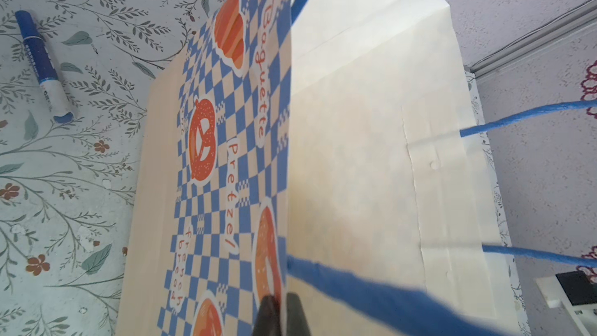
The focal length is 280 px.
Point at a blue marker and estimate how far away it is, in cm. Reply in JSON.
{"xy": [49, 81], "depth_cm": 30.6}
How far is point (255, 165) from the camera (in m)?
0.118
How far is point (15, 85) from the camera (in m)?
0.306
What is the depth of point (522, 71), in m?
0.722
